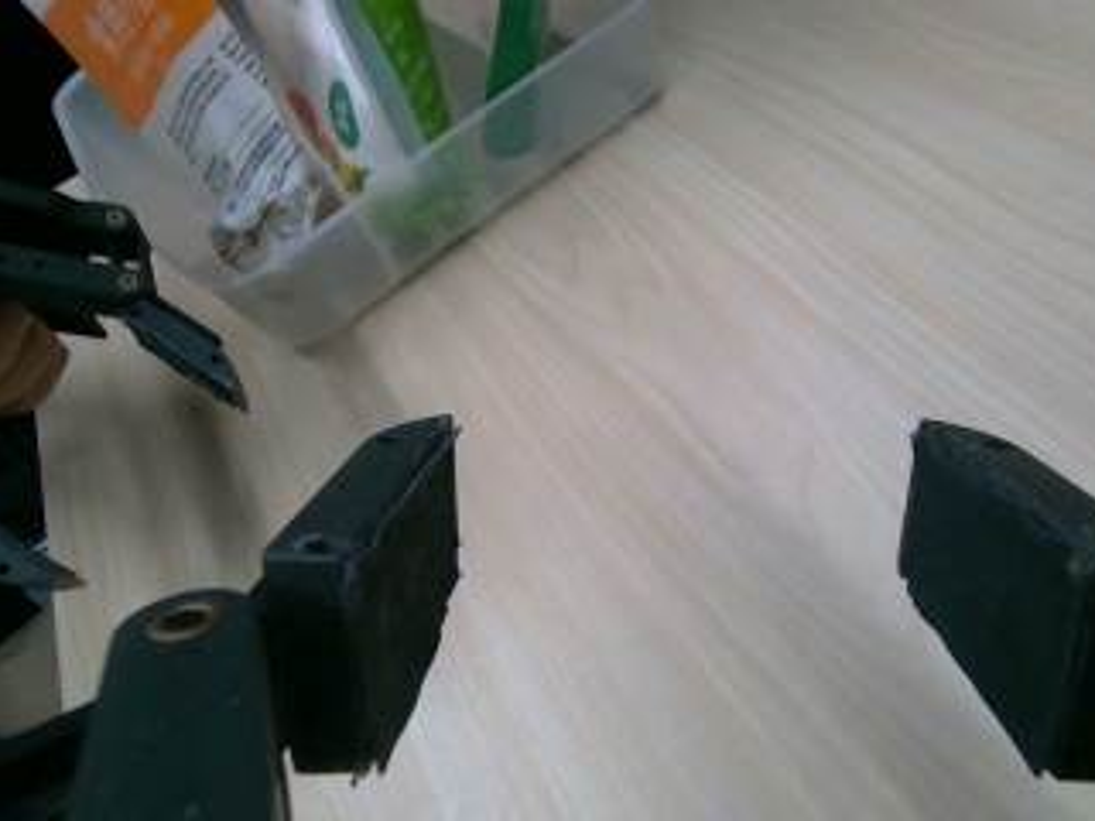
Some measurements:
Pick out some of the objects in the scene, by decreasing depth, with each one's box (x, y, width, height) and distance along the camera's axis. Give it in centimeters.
- clear plastic bin: [55, 0, 605, 346], 31.3 cm
- green packet: [332, 0, 120, 157], 28.3 cm
- orange and white packet: [24, 0, 315, 270], 27.7 cm

